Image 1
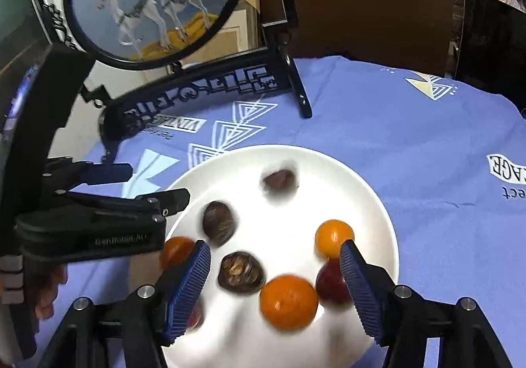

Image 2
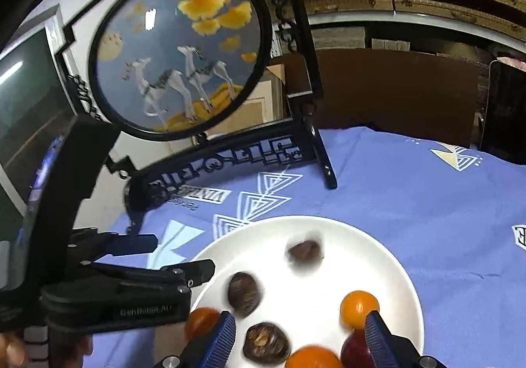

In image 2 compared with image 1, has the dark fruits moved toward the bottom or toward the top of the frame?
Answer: toward the bottom
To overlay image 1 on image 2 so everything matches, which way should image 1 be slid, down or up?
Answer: down
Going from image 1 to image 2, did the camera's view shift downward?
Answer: no
